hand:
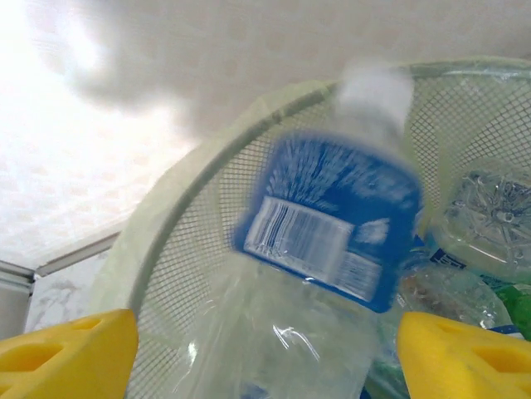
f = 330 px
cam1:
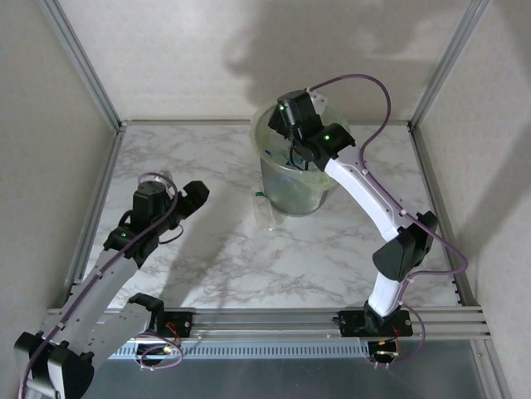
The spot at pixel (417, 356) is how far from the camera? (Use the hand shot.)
8.3 cm
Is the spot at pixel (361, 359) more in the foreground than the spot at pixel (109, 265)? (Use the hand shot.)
no
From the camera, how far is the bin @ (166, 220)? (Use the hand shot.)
18.7 cm
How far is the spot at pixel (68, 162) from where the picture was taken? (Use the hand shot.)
47.2 cm
